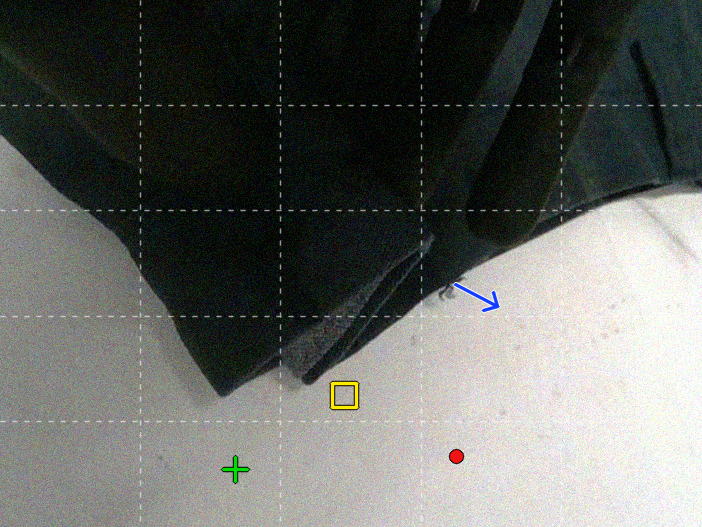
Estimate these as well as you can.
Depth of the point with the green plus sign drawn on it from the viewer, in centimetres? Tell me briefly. 12.8 cm.
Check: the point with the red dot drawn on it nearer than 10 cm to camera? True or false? False.
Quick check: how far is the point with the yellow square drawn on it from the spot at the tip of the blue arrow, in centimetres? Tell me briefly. roughly 5.8 cm
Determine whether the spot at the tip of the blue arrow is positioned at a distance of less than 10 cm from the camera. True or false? False.
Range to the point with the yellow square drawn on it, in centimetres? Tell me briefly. About 14.5 cm.
